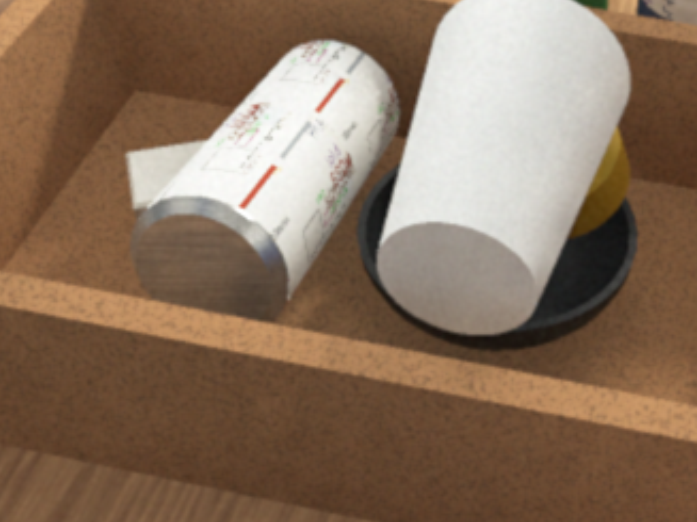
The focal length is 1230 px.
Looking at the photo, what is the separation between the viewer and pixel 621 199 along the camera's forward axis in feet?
1.459

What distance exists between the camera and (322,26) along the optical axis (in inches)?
20.08

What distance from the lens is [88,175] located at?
0.531 m

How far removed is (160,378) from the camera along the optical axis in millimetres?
382

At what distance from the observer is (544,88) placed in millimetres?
380

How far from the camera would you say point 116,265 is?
0.493 m

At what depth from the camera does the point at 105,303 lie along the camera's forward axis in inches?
14.89

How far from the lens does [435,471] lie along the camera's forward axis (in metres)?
0.373
